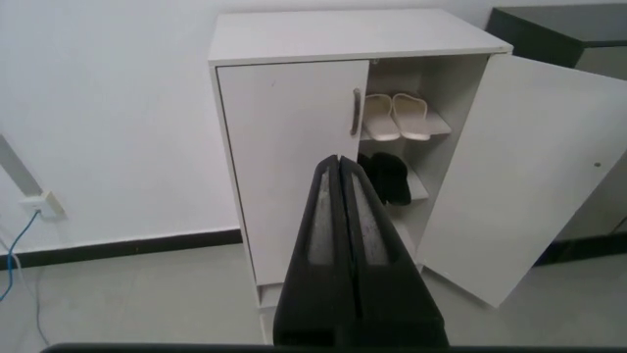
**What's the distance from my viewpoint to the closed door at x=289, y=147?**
Estimated at 63.6cm.

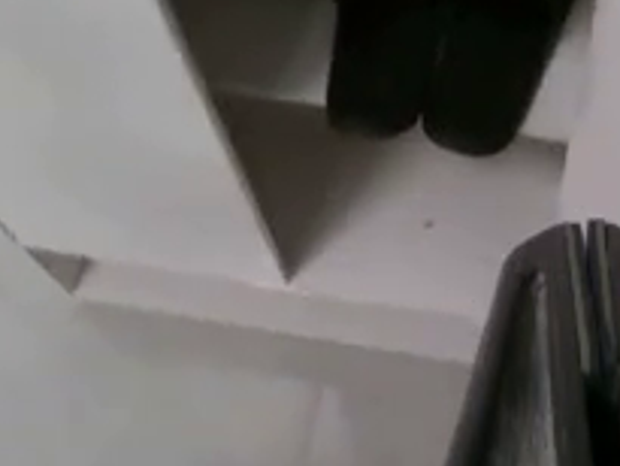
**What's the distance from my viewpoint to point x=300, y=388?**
Estimated at 114.2cm.

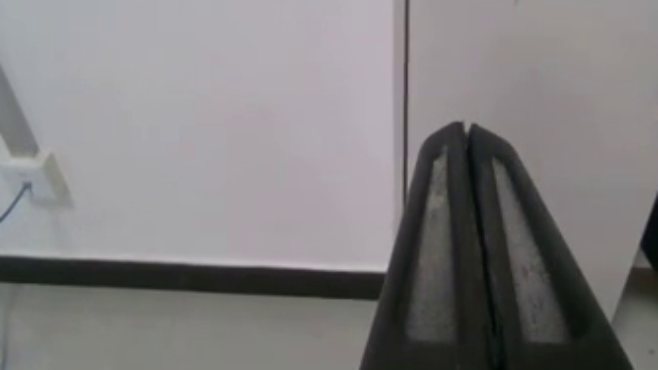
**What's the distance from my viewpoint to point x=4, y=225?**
Estimated at 125.7cm.

